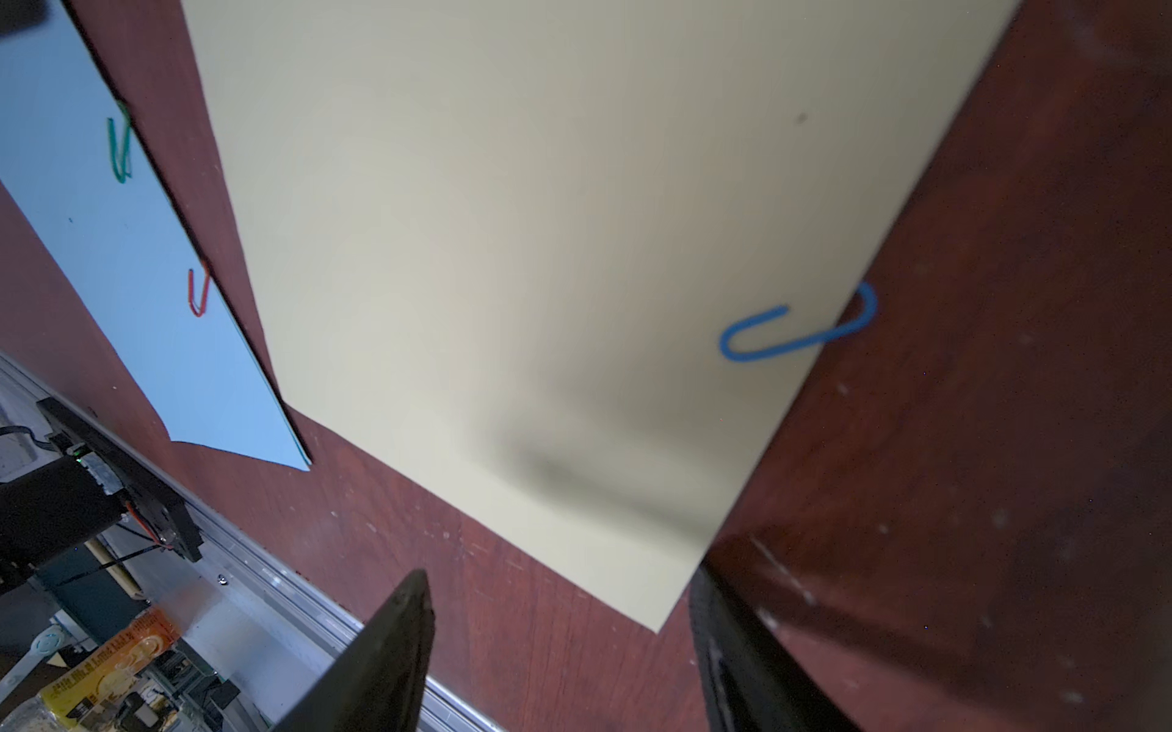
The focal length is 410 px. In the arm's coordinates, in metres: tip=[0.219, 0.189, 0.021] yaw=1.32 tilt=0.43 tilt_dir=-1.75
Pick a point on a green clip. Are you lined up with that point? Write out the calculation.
Green clip: at (119, 166)
Spot straight below the gripper: (592, 541)
Offset right in the picture ≈ -0.165 m
Offset up in the picture ≈ 0.077 m
Picture right, in the arm's axes = (cos(yaw), sin(yaw)) = (cos(1.32), sin(1.32)) = (0.248, 0.969)
Picture up, in the arm's axes = (-sin(yaw), cos(yaw)) = (-0.969, 0.248)
Move = offset right · picture right + offset up · picture up = -0.165 · (0.248, 0.969) + 0.077 · (-0.969, 0.248) = (-0.116, -0.141) m
Target = tip + move = (0.219, 0.189) + (-0.116, -0.141) = (0.103, 0.048) m
Distance to move = √((-0.116)² + (-0.141)²) = 0.183 m
Lined up (within 0.02 m)? 0.183 ≥ 0.02, so no
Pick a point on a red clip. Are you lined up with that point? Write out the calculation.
Red clip: at (197, 311)
Spot straight below the gripper: (592, 541)
Offset right in the picture ≈ -0.157 m
Offset up in the picture ≈ 0.032 m
Picture right, in the arm's axes = (cos(yaw), sin(yaw)) = (cos(1.32), sin(1.32)) = (0.248, 0.969)
Picture up, in the arm's axes = (-sin(yaw), cos(yaw)) = (-0.969, 0.248)
Move = offset right · picture right + offset up · picture up = -0.157 · (0.248, 0.969) + 0.032 · (-0.969, 0.248) = (-0.070, -0.144) m
Target = tip + move = (0.219, 0.189) + (-0.070, -0.144) = (0.149, 0.045) m
Distance to move = √((-0.070)² + (-0.144)²) = 0.160 m
Lined up (within 0.02 m)? 0.160 ≥ 0.02, so no
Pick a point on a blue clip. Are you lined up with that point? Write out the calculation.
Blue clip: at (824, 337)
Spot straight below the gripper: (592, 541)
Offset right in the picture ≈ 0.036 m
Offset up in the picture ≈ 0.063 m
Picture right, in the arm's axes = (cos(yaw), sin(yaw)) = (cos(1.32), sin(1.32)) = (0.248, 0.969)
Picture up, in the arm's axes = (-sin(yaw), cos(yaw)) = (-0.969, 0.248)
Move = offset right · picture right + offset up · picture up = 0.036 · (0.248, 0.969) + 0.063 · (-0.969, 0.248) = (-0.052, 0.051) m
Target = tip + move = (0.219, 0.189) + (-0.052, 0.051) = (0.167, 0.240) m
Distance to move = √((-0.052)² + 0.051²) = 0.073 m
Lined up (within 0.02 m)? 0.073 ≥ 0.02, so no
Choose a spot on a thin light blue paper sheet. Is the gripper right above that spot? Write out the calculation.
Thin light blue paper sheet: at (107, 227)
Spot straight below the gripper: (592, 541)
Offset right in the picture ≈ -0.198 m
Offset up in the picture ≈ 0.057 m
Picture right, in the arm's axes = (cos(yaw), sin(yaw)) = (cos(1.32), sin(1.32)) = (0.248, 0.969)
Picture up, in the arm's axes = (-sin(yaw), cos(yaw)) = (-0.969, 0.248)
Move = offset right · picture right + offset up · picture up = -0.198 · (0.248, 0.969) + 0.057 · (-0.969, 0.248) = (-0.104, -0.178) m
Target = tip + move = (0.219, 0.189) + (-0.104, -0.178) = (0.115, 0.011) m
Distance to move = √((-0.104)² + (-0.178)²) = 0.206 m
Lined up (within 0.02 m)? 0.206 ≥ 0.02, so no
